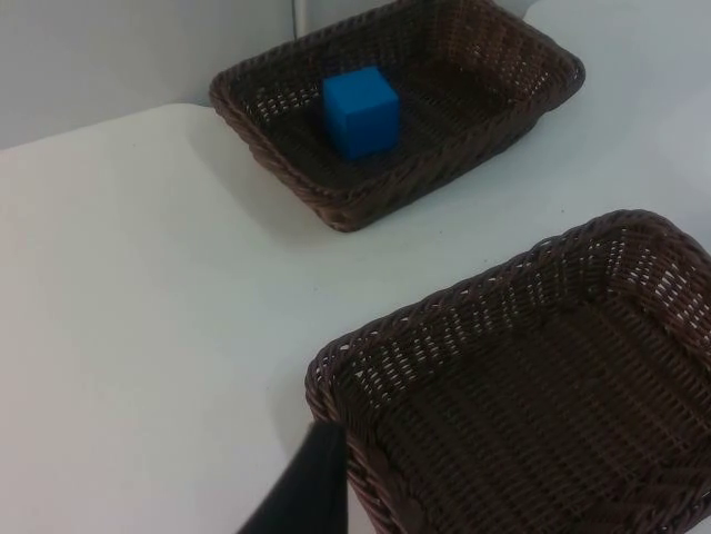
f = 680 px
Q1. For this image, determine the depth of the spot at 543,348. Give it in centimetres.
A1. 49 cm

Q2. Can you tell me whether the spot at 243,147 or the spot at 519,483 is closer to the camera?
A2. the spot at 519,483

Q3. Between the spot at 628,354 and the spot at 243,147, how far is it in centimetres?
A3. 38 cm

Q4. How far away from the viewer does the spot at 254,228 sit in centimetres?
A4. 57 cm

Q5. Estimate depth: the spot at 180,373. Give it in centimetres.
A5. 49 cm

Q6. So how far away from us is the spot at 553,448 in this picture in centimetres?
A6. 44 cm

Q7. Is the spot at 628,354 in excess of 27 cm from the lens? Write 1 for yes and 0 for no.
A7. 1

